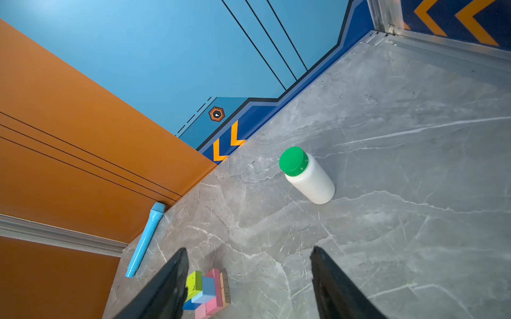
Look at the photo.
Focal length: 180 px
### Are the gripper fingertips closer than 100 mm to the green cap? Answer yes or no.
no

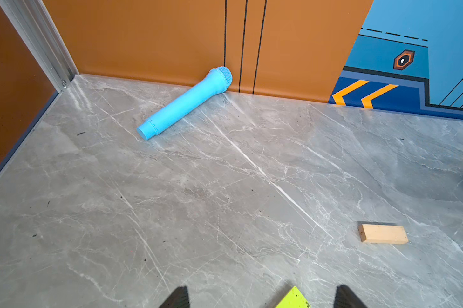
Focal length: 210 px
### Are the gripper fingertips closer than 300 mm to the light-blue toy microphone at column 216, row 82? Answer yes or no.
no

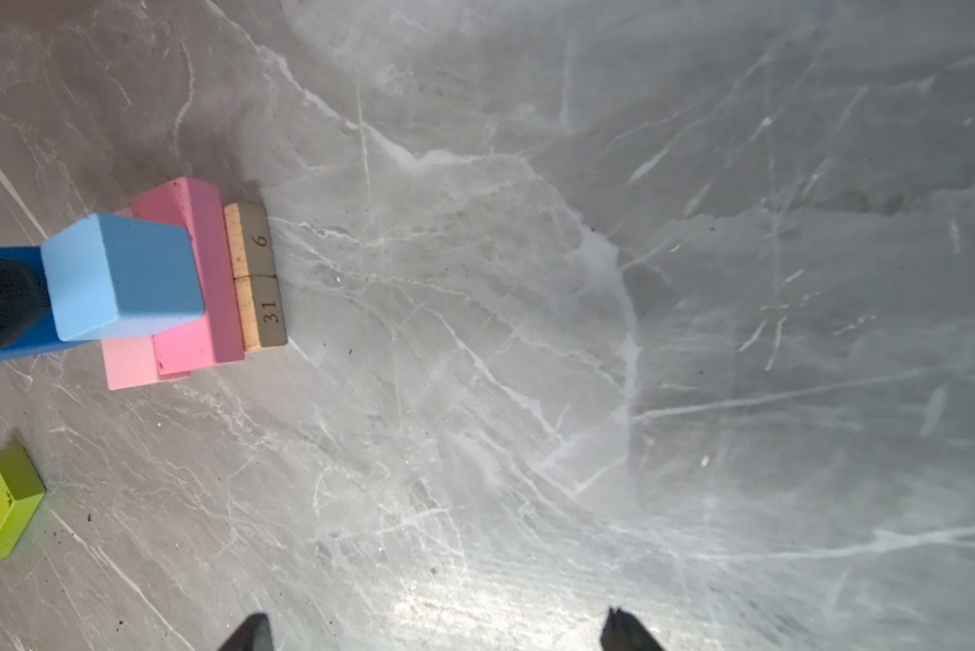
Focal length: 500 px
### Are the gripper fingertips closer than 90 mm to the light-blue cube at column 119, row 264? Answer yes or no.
no

